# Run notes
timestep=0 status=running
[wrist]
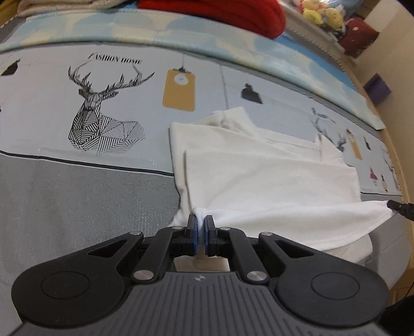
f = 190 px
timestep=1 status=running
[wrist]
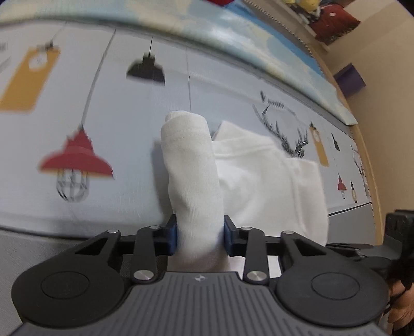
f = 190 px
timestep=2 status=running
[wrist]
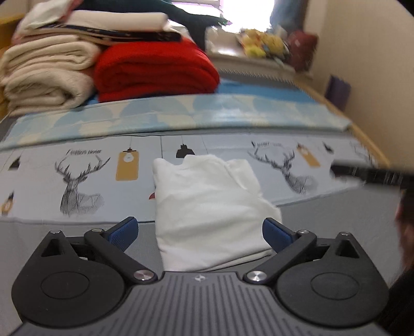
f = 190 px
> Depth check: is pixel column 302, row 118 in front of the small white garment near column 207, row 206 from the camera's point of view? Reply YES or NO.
NO.
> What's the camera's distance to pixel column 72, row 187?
42.2 centimeters.
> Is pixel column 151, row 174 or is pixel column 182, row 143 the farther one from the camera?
Pixel column 182, row 143.
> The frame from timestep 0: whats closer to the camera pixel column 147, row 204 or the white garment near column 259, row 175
Pixel column 147, row 204.
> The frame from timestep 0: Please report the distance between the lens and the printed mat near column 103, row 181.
23.7 centimeters.
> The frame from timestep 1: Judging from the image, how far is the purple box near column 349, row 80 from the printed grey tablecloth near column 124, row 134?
144.4 centimeters.
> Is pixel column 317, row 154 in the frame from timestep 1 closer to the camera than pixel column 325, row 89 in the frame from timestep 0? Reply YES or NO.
YES.
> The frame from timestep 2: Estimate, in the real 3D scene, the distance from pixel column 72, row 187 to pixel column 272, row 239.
49.2 centimeters.
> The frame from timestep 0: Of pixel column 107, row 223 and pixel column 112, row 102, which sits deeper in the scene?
Pixel column 112, row 102.
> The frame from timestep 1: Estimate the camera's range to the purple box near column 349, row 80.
91.4 centimeters.
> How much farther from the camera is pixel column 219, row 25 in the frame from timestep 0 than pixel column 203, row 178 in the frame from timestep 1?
39.1 centimeters.
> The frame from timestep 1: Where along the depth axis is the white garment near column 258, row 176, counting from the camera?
20.2 centimeters.
